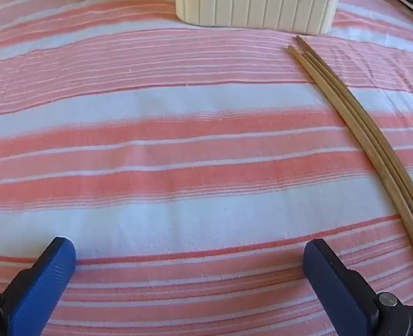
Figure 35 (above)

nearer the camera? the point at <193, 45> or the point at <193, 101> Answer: The point at <193, 101>
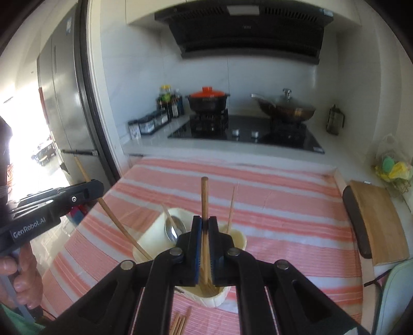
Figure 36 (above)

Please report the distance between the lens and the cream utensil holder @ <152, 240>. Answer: 26.1cm
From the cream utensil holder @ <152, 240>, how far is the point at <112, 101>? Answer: 72.4cm
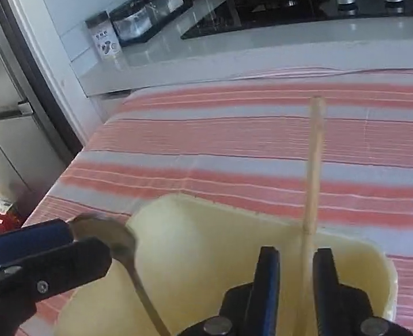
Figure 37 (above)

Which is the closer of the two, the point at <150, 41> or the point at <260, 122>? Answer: The point at <260, 122>
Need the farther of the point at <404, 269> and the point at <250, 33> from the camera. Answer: The point at <250, 33>
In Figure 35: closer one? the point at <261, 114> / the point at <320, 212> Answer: The point at <320, 212>
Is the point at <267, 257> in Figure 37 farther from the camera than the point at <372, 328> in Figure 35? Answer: Yes
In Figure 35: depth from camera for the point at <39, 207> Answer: 11.5cm
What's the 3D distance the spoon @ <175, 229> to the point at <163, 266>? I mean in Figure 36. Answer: 22.9cm
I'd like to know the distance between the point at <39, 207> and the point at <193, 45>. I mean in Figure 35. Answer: 16.2cm
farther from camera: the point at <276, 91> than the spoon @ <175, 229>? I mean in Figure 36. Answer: Yes
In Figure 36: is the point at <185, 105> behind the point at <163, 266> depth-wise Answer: Yes
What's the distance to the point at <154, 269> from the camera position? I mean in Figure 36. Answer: 6.2cm
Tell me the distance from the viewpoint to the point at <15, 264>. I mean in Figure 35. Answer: 9.7cm
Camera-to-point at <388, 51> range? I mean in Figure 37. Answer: 43.3cm
